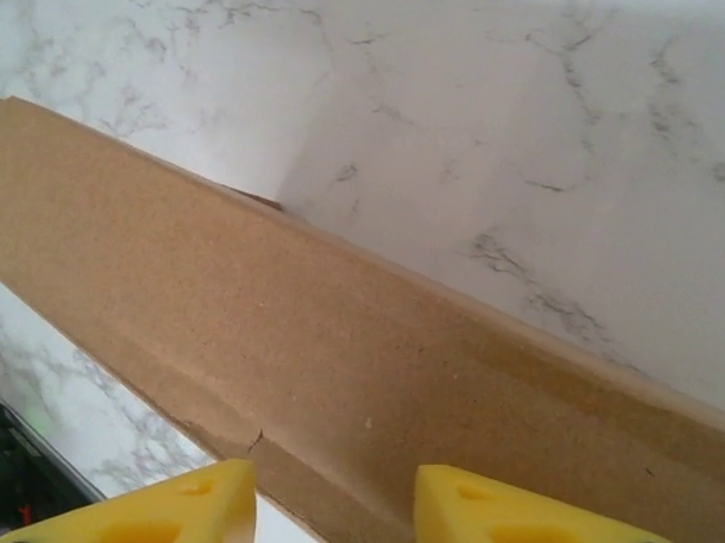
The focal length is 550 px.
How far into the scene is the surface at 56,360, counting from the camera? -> 42.3 centimetres
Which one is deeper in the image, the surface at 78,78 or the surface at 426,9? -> The surface at 78,78
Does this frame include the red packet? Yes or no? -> No
